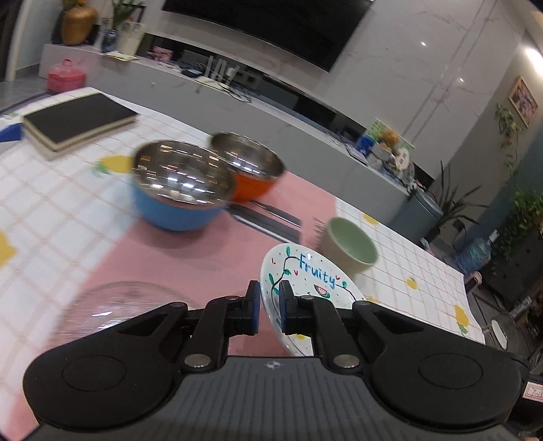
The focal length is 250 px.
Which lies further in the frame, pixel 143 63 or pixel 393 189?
pixel 393 189

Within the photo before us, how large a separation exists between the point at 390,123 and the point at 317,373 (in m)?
1.82

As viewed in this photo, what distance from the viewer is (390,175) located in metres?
1.56

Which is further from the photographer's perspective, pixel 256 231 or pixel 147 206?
pixel 256 231

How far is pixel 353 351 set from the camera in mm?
63

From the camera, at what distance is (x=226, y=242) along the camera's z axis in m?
0.31

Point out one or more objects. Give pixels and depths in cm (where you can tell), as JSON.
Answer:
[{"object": "clear glass plate", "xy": [114, 305]}, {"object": "orange bowl", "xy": [249, 169]}, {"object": "black notebook", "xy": [78, 118], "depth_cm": 30.8}, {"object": "green bowl", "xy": [350, 245]}, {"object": "pink mat", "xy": [211, 257], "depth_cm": 28.2}, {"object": "blue bowl", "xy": [181, 189], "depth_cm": 28.9}]

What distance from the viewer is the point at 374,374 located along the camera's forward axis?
0.05 meters

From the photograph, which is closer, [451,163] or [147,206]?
[147,206]

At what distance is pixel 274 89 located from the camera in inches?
58.60

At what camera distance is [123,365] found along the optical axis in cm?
5.1

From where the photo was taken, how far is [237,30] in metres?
1.16

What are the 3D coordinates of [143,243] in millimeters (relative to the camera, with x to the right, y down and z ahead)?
(-139, 17, 250)

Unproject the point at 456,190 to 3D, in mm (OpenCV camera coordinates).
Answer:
(1443, -289, 1600)

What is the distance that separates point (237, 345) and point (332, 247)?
181 mm

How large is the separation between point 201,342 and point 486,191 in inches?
98.34

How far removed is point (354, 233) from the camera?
0.40m

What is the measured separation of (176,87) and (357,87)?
1.13 metres
